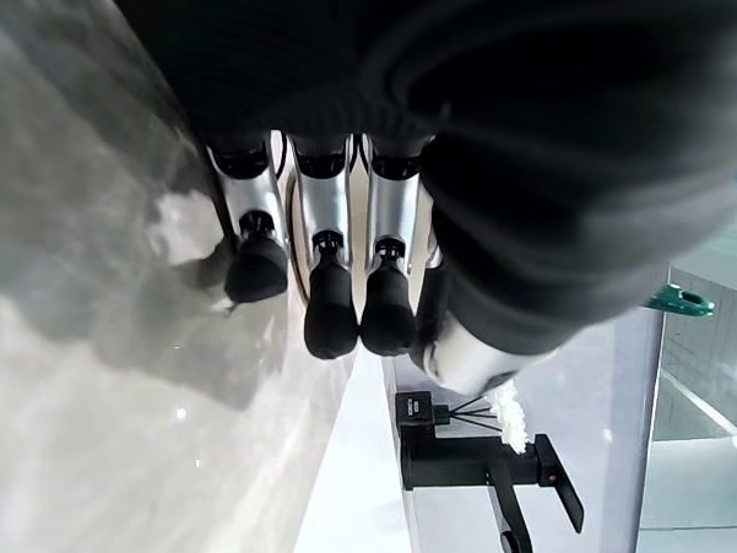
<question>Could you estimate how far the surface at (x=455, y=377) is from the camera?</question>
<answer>11.8 centimeters</answer>
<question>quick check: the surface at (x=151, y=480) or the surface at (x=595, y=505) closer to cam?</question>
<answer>the surface at (x=151, y=480)</answer>
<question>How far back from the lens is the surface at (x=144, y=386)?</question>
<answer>7.3 centimeters</answer>
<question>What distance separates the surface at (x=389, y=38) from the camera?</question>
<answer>5.6 centimeters</answer>
